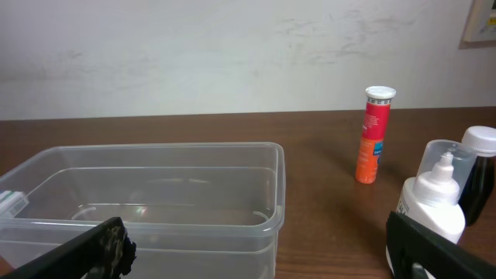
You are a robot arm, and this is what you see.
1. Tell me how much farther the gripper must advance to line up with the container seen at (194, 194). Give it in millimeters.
Approx. 207 mm
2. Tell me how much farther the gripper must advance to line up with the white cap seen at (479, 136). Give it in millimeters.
Approx. 154 mm
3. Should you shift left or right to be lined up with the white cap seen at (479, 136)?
Right
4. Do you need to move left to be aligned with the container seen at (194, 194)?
Yes
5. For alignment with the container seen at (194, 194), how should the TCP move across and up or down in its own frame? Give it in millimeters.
Left by 71 mm, then down by 139 mm
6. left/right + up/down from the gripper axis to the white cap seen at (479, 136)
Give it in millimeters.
Right by 229 mm, then down by 29 mm
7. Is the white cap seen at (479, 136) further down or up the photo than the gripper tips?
Up
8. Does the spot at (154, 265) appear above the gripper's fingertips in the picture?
No
